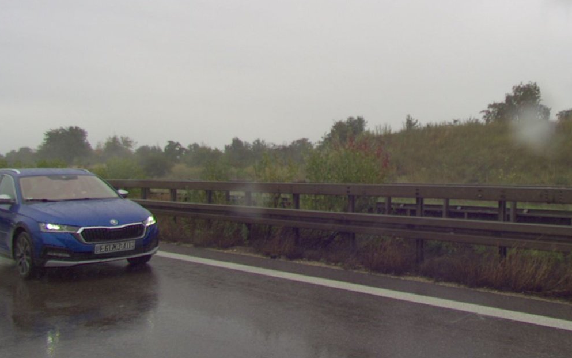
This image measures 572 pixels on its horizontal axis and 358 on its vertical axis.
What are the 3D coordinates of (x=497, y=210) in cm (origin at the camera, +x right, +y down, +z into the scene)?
(380, 55, 993)

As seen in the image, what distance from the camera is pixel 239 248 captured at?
34.7 feet

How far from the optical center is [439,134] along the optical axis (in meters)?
43.9

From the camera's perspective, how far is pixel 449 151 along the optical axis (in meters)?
40.2

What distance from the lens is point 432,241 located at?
7.76 m

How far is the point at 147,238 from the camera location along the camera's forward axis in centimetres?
859

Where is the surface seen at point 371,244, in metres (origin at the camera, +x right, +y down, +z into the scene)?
(1.42, 1.04, 9.34)

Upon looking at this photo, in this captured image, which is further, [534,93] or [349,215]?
[534,93]

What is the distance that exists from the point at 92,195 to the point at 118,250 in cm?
83

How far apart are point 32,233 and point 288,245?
3.71 meters

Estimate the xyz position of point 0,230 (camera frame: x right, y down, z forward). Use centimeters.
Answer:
(-405, 71, 886)

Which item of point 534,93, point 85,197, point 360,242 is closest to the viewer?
point 85,197

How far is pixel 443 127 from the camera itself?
45159mm

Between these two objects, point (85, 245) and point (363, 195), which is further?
point (363, 195)

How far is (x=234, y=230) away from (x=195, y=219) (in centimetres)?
81

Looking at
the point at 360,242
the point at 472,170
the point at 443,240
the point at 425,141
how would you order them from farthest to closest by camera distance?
the point at 425,141 → the point at 472,170 → the point at 360,242 → the point at 443,240

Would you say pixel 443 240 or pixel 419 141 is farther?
pixel 419 141

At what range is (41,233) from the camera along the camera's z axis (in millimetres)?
8276

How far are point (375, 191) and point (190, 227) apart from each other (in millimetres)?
5107

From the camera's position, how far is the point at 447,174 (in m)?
36.3

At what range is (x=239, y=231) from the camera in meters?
11.4

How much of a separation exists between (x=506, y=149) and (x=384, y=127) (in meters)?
13.4

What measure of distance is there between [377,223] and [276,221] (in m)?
2.16
